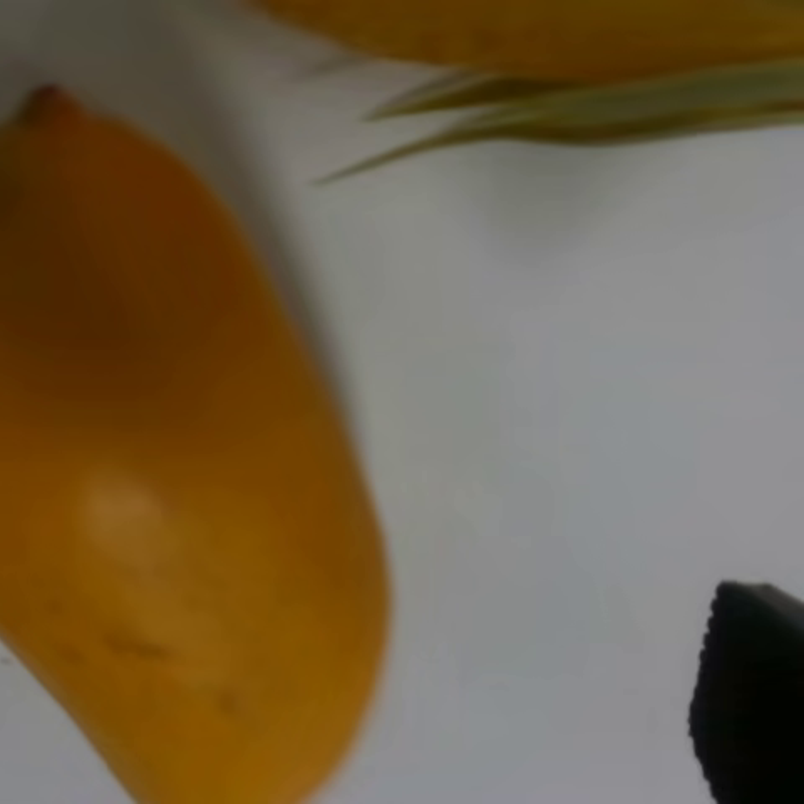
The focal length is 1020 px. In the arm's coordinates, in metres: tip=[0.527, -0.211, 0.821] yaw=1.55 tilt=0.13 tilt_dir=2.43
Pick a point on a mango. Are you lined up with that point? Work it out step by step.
Mango: at (118, 453)
Going straight down, the gripper lands at: (273, 581)
Offset right in the image ≈ -0.020 m
Offset up in the image ≈ 0.021 m
Image right, in the arm's axes = (cos(yaw), sin(yaw)) = (cos(1.55), sin(1.55)) = (0.021, 1.000)
Image up, in the arm's axes = (-sin(yaw), cos(yaw)) = (-1.000, 0.021)
Move = offset right * image right + offset up * image up = -0.020 * (0.021, 1.000) + 0.021 * (-1.000, 0.021) = (-0.021, -0.020) m
Target = tip + move = (0.527, -0.211) + (-0.021, -0.020) = (0.506, -0.231) m
Length of the move = sqrt((-0.021)^2 + (-0.020)^2) = 0.029 m
Lined up (within 0.02 m)? 0.029 >= 0.02, so no
